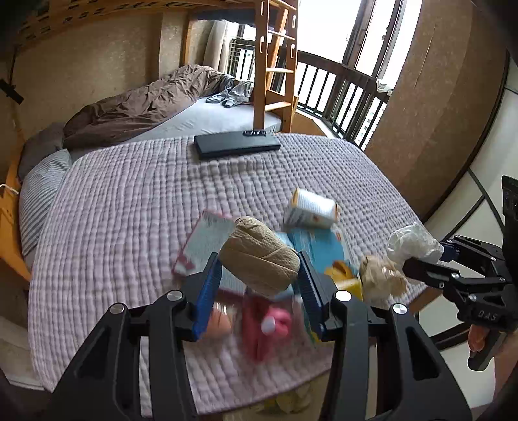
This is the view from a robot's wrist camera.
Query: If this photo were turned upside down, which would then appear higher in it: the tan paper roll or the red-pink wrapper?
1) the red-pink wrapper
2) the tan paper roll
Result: 1)
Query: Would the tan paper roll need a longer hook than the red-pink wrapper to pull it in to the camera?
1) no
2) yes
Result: 1)
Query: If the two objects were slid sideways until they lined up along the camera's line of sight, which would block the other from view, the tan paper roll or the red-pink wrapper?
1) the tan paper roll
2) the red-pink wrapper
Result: 1)
